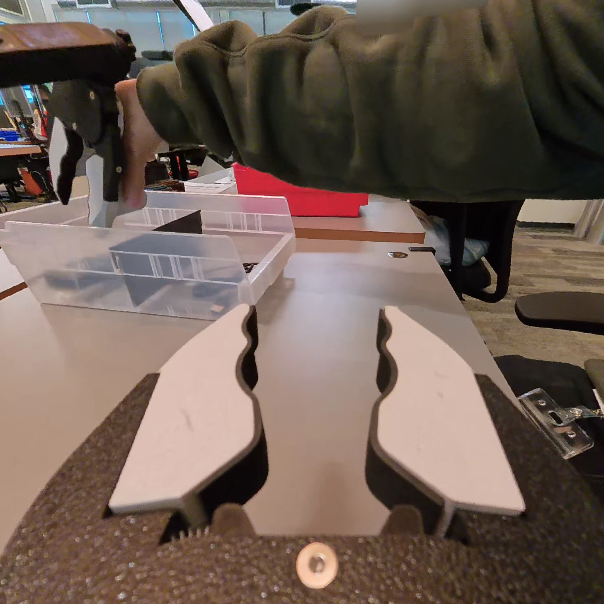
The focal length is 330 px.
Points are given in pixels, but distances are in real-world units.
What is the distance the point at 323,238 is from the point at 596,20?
0.49 meters

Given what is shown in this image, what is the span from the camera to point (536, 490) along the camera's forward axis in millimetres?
57

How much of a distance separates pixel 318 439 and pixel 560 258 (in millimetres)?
3375

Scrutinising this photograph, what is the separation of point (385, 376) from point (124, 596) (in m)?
0.08

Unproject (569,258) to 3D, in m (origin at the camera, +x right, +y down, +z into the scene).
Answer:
(2.283, -0.347, 2.767)

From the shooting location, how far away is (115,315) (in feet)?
1.32

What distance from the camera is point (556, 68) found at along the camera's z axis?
0.26 m

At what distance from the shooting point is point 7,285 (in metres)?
0.48

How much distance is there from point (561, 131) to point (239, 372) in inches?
12.96

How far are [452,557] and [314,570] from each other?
21 mm

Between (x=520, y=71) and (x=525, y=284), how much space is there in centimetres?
243.6

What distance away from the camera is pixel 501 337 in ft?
5.35

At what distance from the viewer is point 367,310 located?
41.0cm

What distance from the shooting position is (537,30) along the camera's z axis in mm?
260

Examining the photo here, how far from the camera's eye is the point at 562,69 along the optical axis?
255 mm

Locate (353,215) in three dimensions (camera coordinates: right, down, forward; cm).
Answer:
(12.2, -19.0, 78.9)

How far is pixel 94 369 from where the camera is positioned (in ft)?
1.02

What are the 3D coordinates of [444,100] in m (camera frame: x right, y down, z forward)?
(0.118, -0.162, 0.288)
